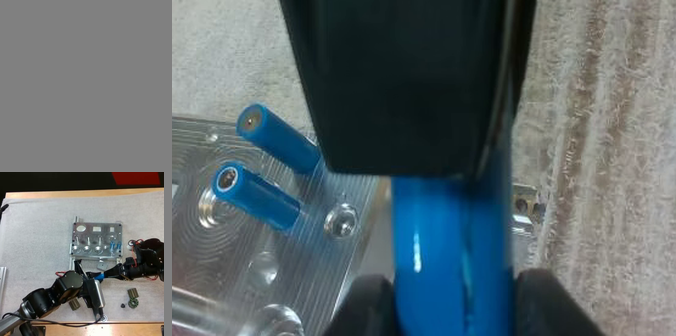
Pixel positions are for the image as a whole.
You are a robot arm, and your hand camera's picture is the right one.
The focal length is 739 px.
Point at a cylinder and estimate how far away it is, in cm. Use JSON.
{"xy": [456, 249], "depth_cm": 9.1}
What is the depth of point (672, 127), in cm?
36.9
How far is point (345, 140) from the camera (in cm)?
9.1
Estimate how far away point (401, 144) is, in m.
0.090
